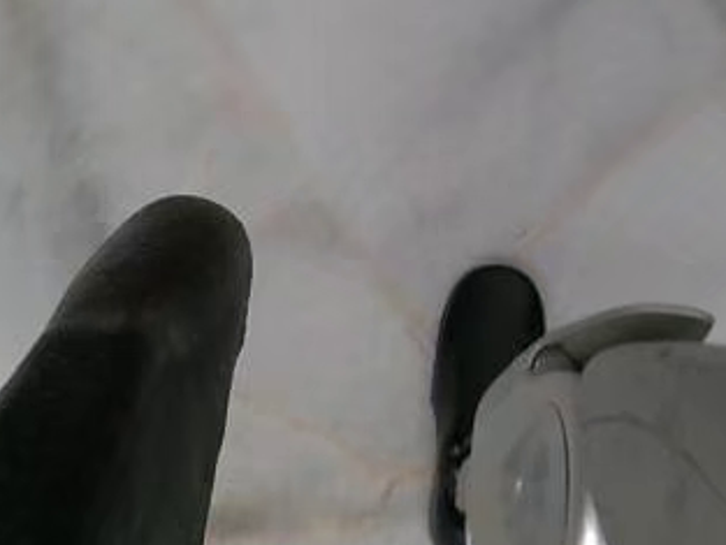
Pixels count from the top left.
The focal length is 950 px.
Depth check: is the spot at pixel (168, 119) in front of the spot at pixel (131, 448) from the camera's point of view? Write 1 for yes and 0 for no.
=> 0
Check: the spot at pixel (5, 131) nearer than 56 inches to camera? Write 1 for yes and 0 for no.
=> 1
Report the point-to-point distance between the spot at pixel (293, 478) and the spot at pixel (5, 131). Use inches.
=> Around 11.9 inches.
